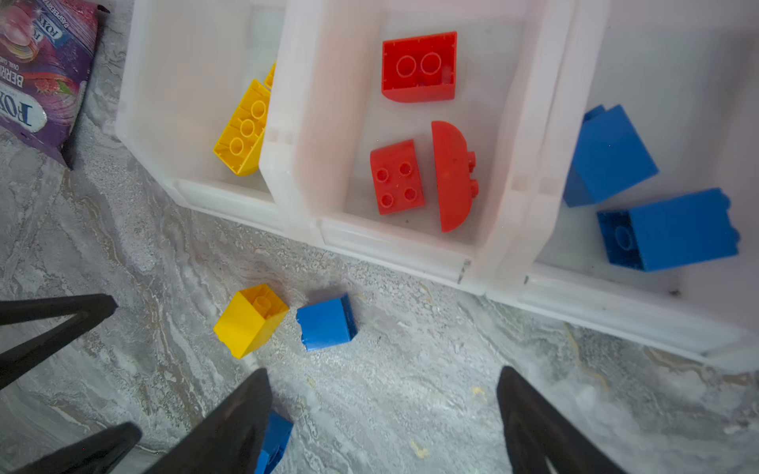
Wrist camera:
Scanning the gripper left-to-right across the camera view, does it line up with the blue brick near (673, 232) before or after crossing where it is now?
after
If tape were laid horizontally from the left edge of the picture, which would it reach only using more tape, the red lego near (417, 60) or the blue brick near (673, 232)?
the blue brick
